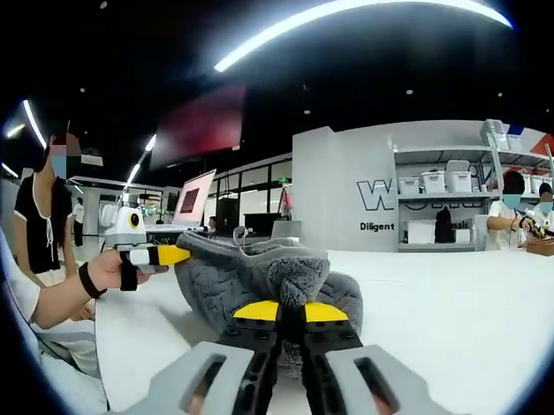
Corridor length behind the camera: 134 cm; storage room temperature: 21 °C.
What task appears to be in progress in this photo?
Handling or folding a cloth
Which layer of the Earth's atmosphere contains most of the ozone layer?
The stratosphere
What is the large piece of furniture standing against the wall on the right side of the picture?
It is a shelving unit holding several containers.
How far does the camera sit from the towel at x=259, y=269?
The depth is 0.15 metres.
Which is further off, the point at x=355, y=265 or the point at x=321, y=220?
The more distant is the point at x=321, y=220.
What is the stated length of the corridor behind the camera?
The stated length of the corridor is 134 cm.
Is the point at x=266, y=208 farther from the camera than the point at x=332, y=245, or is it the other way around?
I think the point at x=266, y=208.
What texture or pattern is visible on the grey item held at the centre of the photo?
A soft, quilted-looking texture
